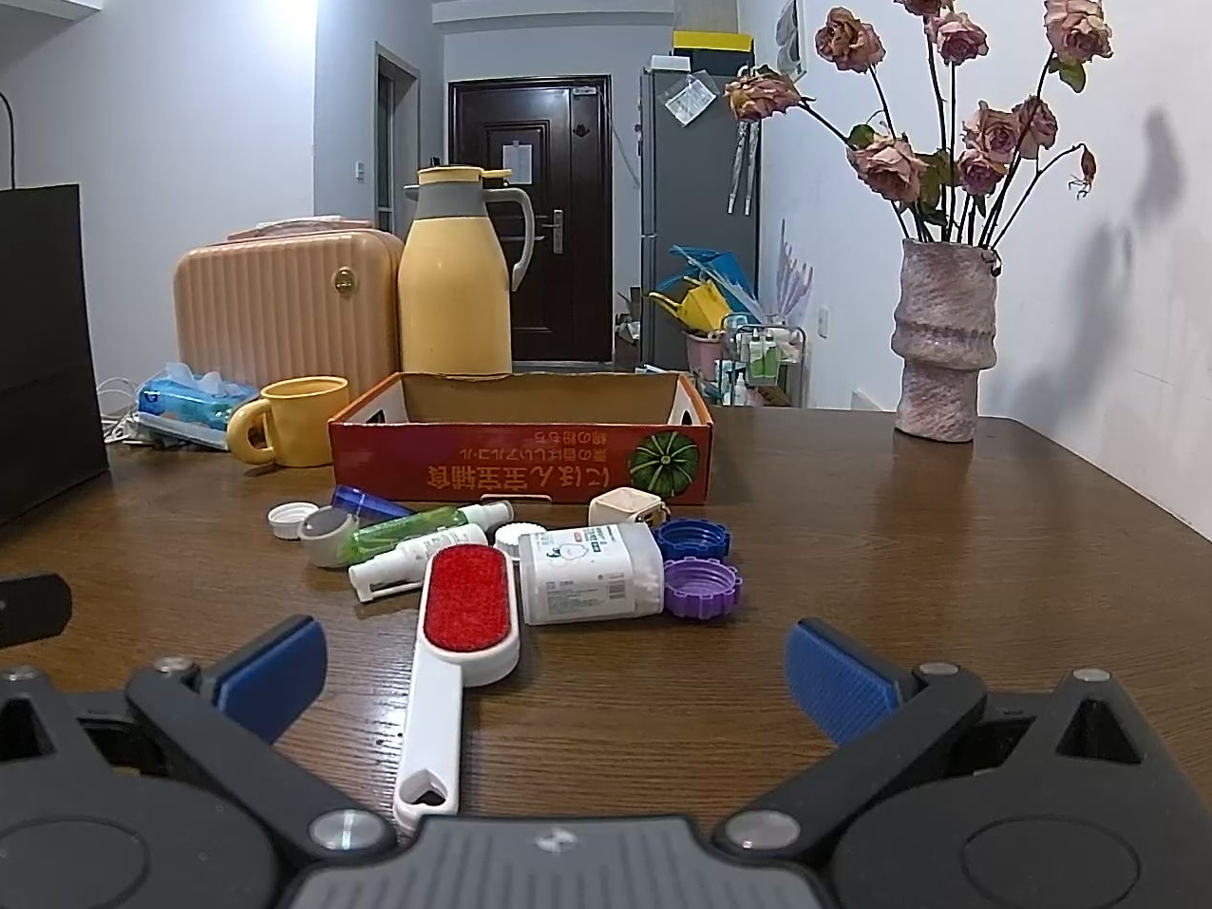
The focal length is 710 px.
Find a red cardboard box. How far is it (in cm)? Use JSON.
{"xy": [422, 437], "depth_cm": 58.3}
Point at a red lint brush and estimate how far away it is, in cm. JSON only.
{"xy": [469, 617], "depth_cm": 36.8}
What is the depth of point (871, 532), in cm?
53.4
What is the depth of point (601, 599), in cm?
40.2
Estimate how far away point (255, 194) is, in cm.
282.6
